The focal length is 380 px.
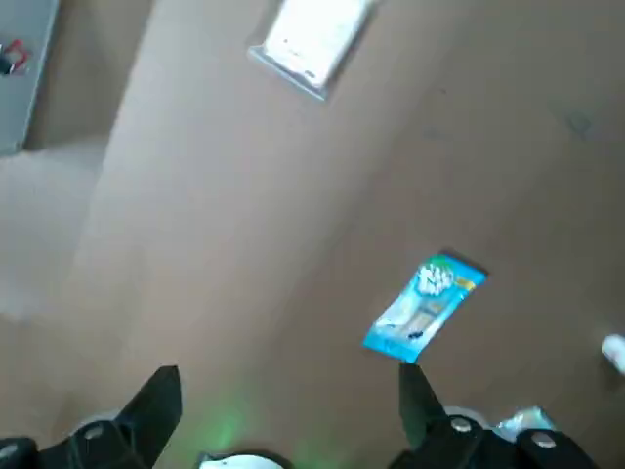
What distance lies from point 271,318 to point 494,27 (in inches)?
17.49

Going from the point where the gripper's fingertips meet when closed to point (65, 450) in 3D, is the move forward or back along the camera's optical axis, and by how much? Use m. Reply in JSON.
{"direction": "back", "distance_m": 0.064}

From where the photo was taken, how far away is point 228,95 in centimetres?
42.8

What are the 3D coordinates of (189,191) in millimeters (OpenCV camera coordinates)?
(-155, -57, 473)

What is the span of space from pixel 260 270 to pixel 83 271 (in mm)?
249

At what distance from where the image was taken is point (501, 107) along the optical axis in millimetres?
423

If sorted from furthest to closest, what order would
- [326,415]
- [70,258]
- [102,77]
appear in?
[326,415]
[70,258]
[102,77]

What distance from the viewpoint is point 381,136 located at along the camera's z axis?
0.44 meters

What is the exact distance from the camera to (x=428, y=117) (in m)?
0.43

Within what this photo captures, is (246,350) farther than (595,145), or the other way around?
(246,350)

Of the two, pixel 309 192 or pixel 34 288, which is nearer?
pixel 309 192

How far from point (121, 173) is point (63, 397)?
412mm

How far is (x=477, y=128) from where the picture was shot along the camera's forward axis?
1.420 ft

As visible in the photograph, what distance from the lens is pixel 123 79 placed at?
1.398 ft

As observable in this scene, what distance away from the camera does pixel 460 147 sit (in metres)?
0.44

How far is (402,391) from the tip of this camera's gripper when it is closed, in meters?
0.05

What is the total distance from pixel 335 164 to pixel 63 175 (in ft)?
1.12

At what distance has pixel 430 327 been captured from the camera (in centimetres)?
53.5

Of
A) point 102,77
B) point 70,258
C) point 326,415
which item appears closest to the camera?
point 102,77

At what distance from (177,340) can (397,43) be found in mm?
494

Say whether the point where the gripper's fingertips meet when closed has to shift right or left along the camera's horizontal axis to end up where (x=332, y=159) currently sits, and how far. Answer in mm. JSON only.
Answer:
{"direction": "right", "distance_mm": 31}

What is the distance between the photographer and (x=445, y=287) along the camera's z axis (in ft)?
1.65

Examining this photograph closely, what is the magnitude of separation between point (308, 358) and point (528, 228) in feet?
1.16

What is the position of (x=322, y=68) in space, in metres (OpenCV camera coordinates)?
(0.010, -0.182, 0.410)

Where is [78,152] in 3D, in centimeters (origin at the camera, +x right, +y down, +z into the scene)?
(-28.8, -10.2, 46.0)

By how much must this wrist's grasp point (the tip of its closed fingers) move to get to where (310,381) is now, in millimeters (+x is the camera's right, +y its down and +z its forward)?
(3, 171, 430)

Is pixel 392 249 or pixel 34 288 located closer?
pixel 392 249
